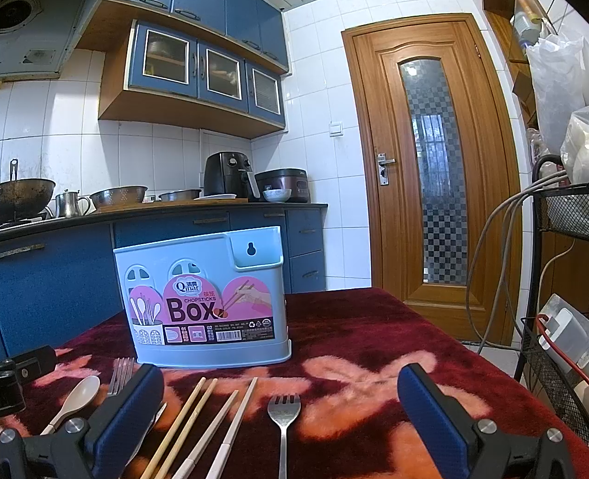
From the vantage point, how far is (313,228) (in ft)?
5.338

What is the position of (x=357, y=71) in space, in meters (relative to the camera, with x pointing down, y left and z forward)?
(-1.048, -0.390, 1.501)

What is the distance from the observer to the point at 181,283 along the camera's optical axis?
26.6 centimetres

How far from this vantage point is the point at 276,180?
156.6 centimetres

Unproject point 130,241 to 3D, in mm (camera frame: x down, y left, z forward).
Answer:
(-10, 465, 715)

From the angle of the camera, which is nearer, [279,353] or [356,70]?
[279,353]

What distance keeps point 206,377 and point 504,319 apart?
61.33 inches

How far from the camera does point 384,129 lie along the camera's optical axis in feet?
4.825

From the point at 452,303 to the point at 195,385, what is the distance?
58.67 inches

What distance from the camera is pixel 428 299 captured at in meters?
1.426

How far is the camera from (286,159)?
182.4 centimetres

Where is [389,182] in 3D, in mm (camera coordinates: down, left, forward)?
(-323, -522, 1490)

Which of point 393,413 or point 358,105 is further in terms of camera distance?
point 358,105

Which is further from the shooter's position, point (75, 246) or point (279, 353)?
point (75, 246)

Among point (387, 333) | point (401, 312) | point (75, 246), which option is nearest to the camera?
point (387, 333)

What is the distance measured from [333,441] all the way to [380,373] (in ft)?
0.361

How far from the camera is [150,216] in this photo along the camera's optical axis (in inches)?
30.47

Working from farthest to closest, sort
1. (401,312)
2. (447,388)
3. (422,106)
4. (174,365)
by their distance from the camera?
(422,106)
(401,312)
(174,365)
(447,388)

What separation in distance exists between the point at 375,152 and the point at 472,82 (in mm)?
737

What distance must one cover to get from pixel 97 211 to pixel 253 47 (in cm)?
134.4

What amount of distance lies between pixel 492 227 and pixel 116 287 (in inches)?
63.73

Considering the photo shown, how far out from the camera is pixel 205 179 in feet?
4.591

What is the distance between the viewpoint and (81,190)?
0.973 m
